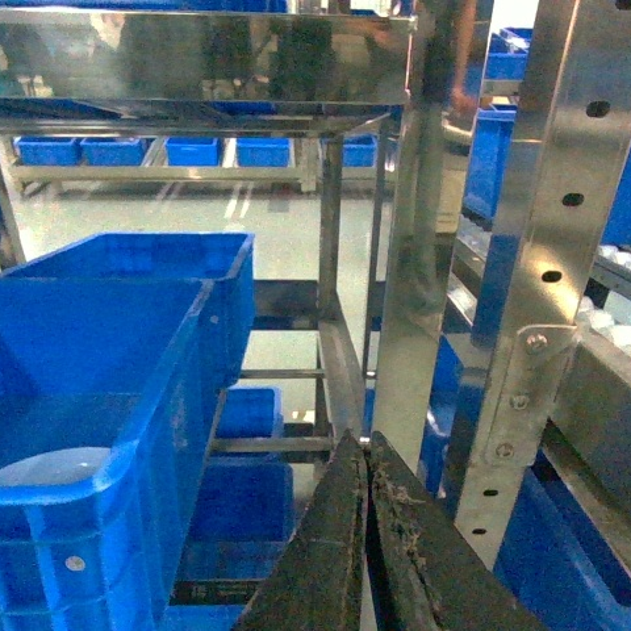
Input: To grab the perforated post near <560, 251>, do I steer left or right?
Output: right
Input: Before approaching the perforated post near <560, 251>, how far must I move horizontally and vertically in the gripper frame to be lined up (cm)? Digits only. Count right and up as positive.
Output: 13.9, -5.1
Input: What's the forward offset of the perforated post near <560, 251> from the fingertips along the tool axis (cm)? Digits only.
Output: 22.9
